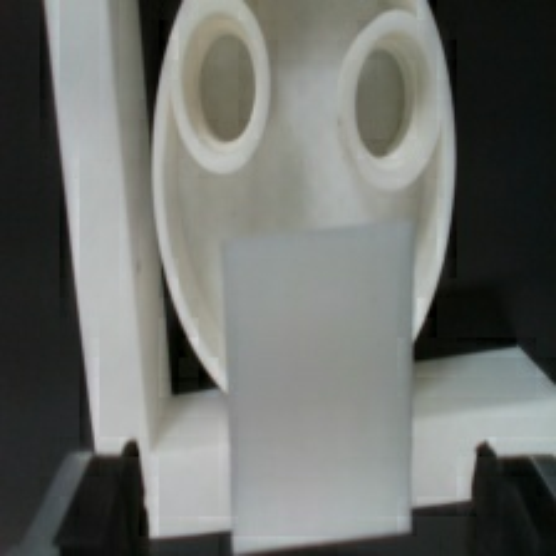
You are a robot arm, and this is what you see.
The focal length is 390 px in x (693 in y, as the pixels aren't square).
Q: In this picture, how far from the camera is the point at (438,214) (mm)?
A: roughly 134 mm
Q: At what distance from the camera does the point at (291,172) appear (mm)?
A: roughly 149 mm
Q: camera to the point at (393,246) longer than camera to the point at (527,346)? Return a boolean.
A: false
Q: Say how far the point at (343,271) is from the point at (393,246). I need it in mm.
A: roughly 9 mm
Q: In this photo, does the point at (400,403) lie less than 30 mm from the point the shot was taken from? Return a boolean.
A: false
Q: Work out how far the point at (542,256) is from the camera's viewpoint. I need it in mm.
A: roughly 163 mm
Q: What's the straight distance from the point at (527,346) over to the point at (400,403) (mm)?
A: roughly 126 mm
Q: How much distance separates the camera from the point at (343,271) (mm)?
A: roughly 70 mm
